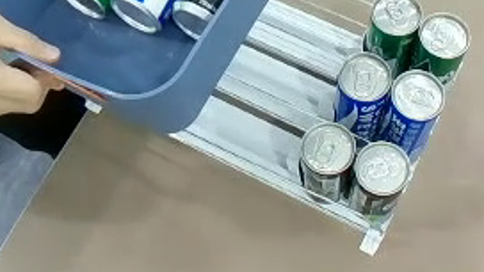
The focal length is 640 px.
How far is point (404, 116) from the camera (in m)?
0.582
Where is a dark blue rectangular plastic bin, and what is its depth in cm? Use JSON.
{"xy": [173, 95], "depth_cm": 48.9}
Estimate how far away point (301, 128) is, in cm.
72.5
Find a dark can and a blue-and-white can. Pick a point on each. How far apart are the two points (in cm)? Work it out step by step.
Dark can: at (326, 146), depth ≈ 58.9 cm
Blue-and-white can: at (419, 93), depth ≈ 58.5 cm
Difference in the image plane ≈ 10.0 cm
Depth difference = 58.9 − 58.5 = 0.4 cm
Total distance = √(difference in the image plane² + depth difference²) = √(10.0² + 0.4²) = 10.0 cm
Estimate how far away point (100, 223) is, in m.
0.701
